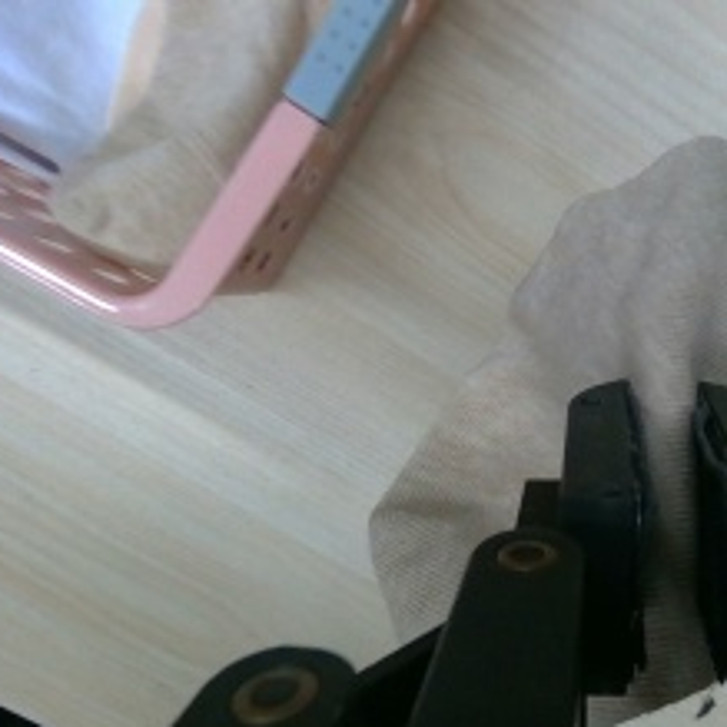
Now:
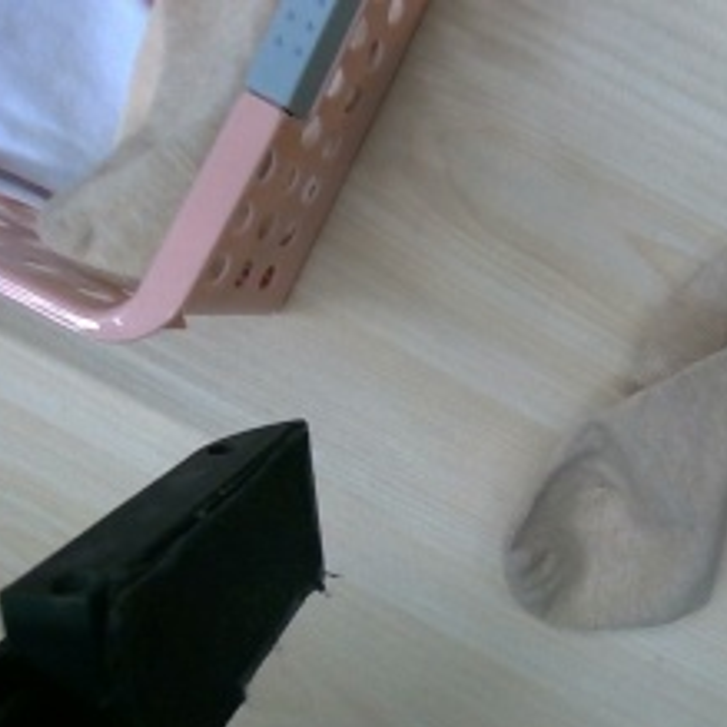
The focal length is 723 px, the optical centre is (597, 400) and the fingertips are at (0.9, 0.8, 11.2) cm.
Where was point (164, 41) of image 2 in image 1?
[165, 11]
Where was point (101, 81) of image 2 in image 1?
[96, 45]
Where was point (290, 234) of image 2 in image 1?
[288, 220]
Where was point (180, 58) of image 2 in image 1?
[183, 31]
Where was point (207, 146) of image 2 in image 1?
[236, 145]
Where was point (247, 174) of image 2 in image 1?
[282, 180]
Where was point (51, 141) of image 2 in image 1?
[42, 102]
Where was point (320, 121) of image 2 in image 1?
[342, 125]
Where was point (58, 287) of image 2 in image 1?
[72, 266]
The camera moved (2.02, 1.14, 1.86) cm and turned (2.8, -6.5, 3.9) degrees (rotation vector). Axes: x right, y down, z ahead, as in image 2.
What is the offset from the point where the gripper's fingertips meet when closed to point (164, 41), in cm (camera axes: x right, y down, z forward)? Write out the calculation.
In image 1: (165, 11)
Lens distortion: small
Without the rotation = (165, 11) rotated by (-2.8, 6.5, -3.9) degrees = (256, 101)
Shift in x = 256 - 164 = 92 px
Pixels from centre = 256 - 597 = -341 px
Depth = (focal length · move right - pixels from centre · move ahead) / shift = (723 · 2.02 - (-341) · 1.86) / 92 = (1460.46 - (-634.26)) / 92 = 2094.72 / 92 = 22.8 cm
Right of the camera ≈ -13.9 cm
Down from the camera ≈ -11.5 cm
From the fingertips = (right, down, depth) - fingertips = (-13.9, -11.5, 22.8) - (0.9, 0.8, 11.2) = (-14.8, -12.3, 11.6) cm
Between the fingers? no
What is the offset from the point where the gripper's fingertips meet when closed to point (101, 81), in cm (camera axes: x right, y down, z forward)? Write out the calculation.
In image 1: (96, 45)
Lens distortion: small
Without the rotation = (96, 45) rotated by (-2.8, 6.5, -3.9) degrees = (198, 139)
Shift in x = 198 - 101 = 97 px
Pixels from centre = 198 - 597 = -399 px
Depth = (focal length · move right - pixels from centre · move ahead) / shift = (723 · 2.02 - (-399) · 1.86) / 97 = (1460.46 - (-742.14)) / 97 = 2202.6 / 97 = 22.7 cm
Right of the camera ≈ -15.8 cm
Down from the camera ≈ -10.1 cm
From the fingertips = (right, down, depth) - fingertips = (-15.8, -10.1, 22.7) - (0.9, 0.8, 11.2) = (-16.7, -10.9, 11.5) cm
Between the fingers? no
